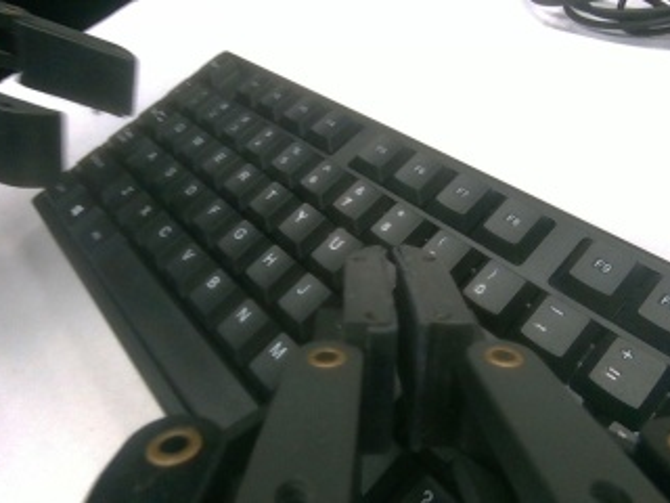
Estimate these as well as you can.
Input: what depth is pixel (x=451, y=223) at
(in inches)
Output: Around 5.8 inches.
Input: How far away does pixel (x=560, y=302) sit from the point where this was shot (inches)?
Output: Its depth is about 4.7 inches.
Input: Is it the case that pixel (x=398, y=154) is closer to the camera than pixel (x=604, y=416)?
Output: No
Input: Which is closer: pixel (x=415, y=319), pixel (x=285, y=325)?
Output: The nearer one is pixel (x=415, y=319).
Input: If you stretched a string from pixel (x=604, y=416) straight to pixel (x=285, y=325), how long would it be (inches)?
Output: About 3.6 inches, straight-line.
